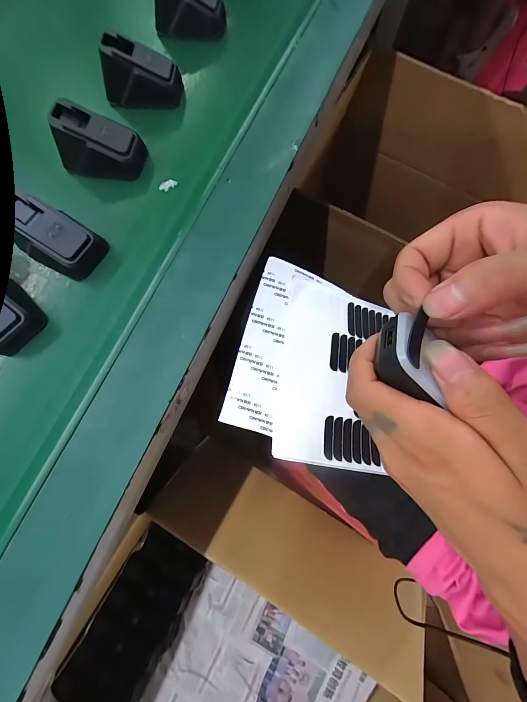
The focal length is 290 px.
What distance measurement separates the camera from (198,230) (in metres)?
0.254

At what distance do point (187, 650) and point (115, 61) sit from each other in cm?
84.2

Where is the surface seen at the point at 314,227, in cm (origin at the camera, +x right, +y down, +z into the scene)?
(8.9, -21.6, 51.7)

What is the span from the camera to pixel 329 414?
0.264 meters

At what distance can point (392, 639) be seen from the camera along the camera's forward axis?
41.7 cm

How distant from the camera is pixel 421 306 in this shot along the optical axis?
14.7cm

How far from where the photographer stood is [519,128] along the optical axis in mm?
498

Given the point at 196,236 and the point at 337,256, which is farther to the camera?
the point at 337,256

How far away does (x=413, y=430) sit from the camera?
135 millimetres

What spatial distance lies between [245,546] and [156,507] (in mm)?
160

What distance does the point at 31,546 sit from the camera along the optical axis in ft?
0.620

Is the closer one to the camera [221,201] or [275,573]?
[221,201]

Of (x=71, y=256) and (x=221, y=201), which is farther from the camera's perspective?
(x=221, y=201)

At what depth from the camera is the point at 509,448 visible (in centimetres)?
12.1

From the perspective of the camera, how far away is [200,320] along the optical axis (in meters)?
0.235

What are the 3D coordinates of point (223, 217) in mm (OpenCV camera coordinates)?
(-34, -116, 256)

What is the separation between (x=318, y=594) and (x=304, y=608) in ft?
0.089

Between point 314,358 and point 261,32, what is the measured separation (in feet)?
1.752

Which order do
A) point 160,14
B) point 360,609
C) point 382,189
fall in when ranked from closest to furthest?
point 160,14
point 360,609
point 382,189

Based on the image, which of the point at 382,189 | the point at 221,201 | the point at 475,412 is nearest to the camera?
the point at 475,412

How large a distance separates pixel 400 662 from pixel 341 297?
1.675 ft

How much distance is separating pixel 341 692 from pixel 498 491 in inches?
26.51

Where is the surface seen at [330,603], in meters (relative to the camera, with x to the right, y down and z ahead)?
(0.101, 0.380, 0.443)
